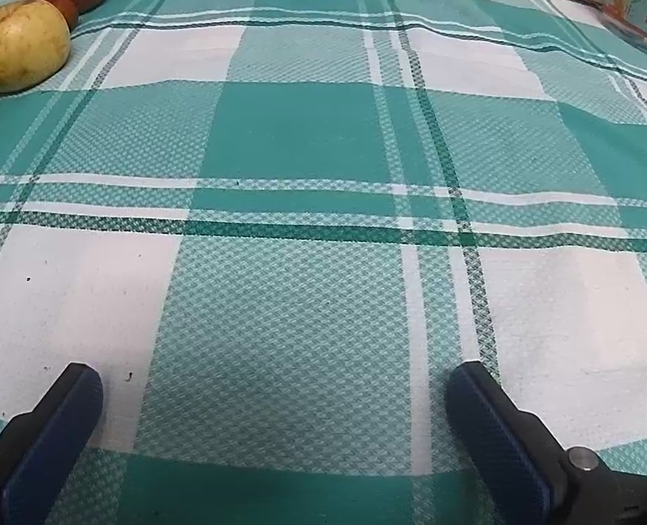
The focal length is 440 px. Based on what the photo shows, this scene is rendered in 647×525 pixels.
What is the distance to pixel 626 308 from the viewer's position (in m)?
0.134

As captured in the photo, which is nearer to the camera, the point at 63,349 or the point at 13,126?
the point at 63,349

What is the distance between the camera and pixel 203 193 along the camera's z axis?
156 millimetres

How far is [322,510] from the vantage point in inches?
3.78

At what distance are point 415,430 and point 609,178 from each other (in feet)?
0.508

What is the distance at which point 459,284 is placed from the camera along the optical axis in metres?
0.138

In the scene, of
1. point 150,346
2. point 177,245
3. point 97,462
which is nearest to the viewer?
point 97,462

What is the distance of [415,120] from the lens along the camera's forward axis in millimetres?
189

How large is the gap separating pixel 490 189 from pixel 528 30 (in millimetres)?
203

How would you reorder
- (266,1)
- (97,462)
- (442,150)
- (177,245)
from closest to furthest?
(97,462), (177,245), (442,150), (266,1)

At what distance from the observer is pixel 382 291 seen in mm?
135

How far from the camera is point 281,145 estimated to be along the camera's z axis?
0.174m

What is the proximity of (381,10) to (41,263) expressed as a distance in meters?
0.267

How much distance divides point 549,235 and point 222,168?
130 mm

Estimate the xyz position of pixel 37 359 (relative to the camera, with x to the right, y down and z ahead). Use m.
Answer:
(-0.087, 0.031, 0.112)

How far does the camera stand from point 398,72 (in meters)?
0.214

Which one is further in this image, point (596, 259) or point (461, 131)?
point (461, 131)

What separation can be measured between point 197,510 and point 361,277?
84 mm

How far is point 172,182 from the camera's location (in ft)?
0.525

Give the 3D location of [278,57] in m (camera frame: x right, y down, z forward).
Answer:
(-0.023, -0.112, 0.220)

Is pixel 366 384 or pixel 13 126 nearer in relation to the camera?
pixel 366 384

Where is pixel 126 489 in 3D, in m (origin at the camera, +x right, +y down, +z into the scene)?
(-0.049, 0.060, 0.094)

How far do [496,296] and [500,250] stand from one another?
2.0cm
